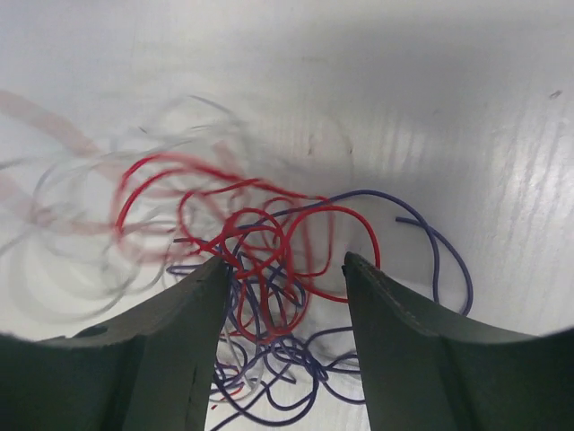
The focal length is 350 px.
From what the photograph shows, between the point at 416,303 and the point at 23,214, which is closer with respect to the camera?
the point at 416,303

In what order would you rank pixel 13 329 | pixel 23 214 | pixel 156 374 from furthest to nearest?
pixel 13 329 > pixel 23 214 > pixel 156 374

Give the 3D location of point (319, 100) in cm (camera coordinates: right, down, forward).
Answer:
(1.3, -4.9, 14.4)

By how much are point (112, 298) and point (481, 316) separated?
8.02 inches

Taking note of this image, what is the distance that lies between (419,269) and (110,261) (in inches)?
6.92

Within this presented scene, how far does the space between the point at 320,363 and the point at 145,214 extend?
12.2 centimetres

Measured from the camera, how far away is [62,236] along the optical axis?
0.224 metres

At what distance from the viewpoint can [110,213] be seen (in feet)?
0.666

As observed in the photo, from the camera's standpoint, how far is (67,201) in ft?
0.707

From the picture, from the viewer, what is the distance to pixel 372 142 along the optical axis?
5.49 inches

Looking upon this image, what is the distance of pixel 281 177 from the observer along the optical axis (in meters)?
0.158

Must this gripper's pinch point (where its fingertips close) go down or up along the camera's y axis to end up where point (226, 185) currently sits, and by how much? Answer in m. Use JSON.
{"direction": "up", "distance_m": 0.034}

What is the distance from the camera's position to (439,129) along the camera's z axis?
0.129m

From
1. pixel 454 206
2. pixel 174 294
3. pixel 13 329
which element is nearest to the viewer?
pixel 174 294

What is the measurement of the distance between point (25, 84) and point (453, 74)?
235 millimetres

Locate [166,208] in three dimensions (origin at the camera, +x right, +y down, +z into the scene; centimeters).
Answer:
(-6.5, -0.6, 18.6)

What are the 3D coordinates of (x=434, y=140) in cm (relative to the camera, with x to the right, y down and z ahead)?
(5.5, -3.0, 13.1)

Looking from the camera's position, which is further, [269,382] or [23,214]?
[23,214]

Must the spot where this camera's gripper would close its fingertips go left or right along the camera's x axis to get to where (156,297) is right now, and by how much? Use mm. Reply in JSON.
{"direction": "left", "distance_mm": 36}

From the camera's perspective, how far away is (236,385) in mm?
194

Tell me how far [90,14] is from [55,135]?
72 millimetres

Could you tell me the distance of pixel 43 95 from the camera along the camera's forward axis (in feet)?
0.671

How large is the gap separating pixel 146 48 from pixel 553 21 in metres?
0.166

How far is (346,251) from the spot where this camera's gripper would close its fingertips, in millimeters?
27

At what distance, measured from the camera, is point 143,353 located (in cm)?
6.5

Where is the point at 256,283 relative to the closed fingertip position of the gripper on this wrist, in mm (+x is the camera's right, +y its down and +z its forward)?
(-14, 13, 22)

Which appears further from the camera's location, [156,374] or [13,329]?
[13,329]
